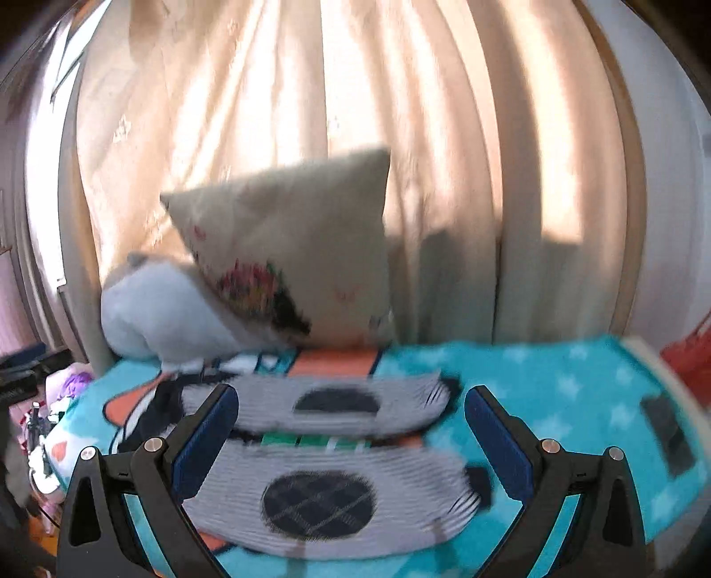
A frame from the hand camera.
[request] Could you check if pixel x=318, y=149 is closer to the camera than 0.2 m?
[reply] nope
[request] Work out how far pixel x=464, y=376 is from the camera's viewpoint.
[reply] about 0.362 m
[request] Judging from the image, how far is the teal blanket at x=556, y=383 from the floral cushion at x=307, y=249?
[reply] about 0.404 m
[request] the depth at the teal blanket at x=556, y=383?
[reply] about 0.309 m
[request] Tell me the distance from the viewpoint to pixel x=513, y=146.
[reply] about 0.306 m
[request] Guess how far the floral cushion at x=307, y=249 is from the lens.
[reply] about 0.333 m
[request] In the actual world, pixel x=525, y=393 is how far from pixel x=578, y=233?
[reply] about 0.296 m
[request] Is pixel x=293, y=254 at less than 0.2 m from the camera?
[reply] nope
